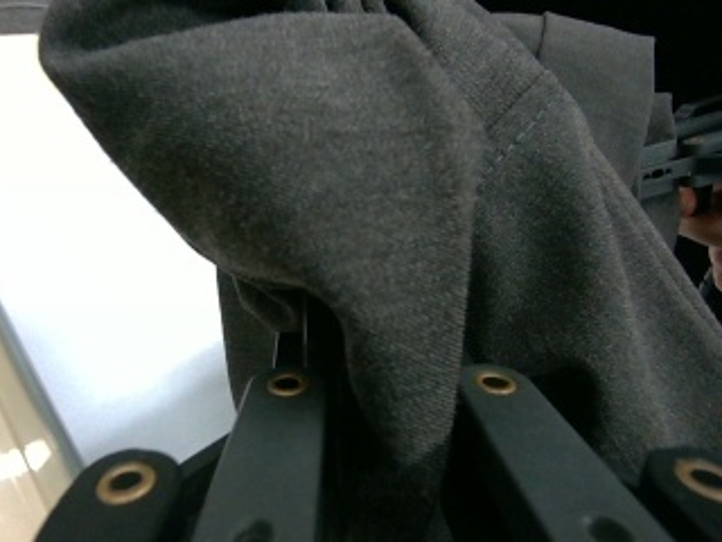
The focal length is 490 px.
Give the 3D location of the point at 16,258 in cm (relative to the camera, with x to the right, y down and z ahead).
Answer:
(-21.3, -0.8, 28.5)

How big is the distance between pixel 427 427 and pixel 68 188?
34.6 cm

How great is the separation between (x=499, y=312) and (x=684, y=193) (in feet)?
0.72

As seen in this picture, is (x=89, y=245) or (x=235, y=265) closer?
(x=235, y=265)

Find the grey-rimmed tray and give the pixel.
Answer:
(12, 339)

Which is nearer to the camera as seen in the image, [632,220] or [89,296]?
[632,220]

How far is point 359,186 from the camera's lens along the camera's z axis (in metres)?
0.07

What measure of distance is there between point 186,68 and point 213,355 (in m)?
0.27

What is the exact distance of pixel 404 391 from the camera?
68 mm

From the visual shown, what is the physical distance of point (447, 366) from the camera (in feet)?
0.23

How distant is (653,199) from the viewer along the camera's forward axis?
255 mm

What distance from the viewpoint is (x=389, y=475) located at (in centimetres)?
7.0

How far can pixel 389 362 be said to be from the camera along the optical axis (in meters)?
0.07

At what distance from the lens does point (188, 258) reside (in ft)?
1.13

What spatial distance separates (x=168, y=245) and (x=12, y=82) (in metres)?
0.18

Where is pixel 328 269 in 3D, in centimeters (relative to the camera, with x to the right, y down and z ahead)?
(-0.5, 0.0, 6.7)

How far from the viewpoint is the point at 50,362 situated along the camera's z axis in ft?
0.86

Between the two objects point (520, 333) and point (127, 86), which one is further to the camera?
point (520, 333)
